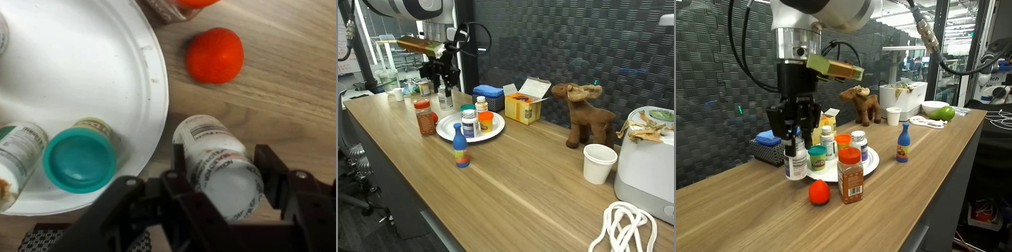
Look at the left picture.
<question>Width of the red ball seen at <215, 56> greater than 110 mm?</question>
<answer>no</answer>
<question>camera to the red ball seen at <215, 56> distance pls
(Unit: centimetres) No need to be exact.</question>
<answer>It's 20 cm away.</answer>
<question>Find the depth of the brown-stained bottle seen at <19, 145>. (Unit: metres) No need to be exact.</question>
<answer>Maybe 0.20 m.</answer>
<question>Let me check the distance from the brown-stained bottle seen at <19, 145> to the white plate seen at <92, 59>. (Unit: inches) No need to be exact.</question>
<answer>About 3 in.</answer>
